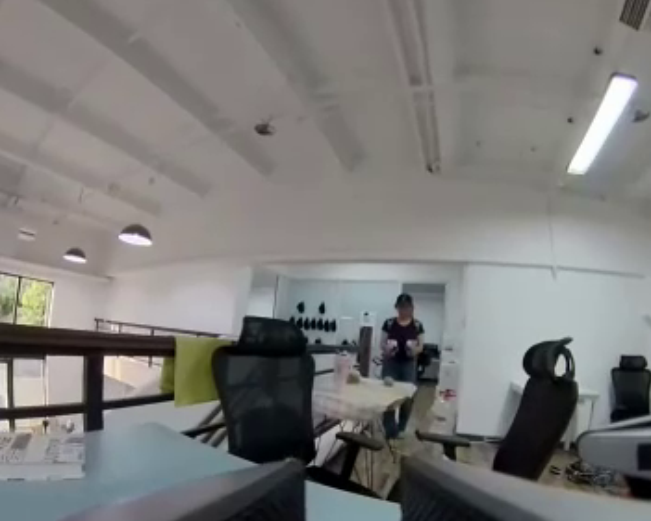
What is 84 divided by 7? It is 12.
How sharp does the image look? The image is somewhat soft and grainy, with little fine detail.
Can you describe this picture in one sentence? A person in a dark cap stands by a table in a bright, white-walled office with black mesh chairs, a dark railing and a light blue desk in the foreground.
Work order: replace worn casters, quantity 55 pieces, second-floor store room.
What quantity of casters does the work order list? The work order lists 55 pieces.
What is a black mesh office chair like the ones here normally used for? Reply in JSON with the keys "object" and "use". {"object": "office chair", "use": "sitting at a desk while working"}
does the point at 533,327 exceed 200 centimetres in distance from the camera Yes
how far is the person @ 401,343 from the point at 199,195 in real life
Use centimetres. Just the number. 427
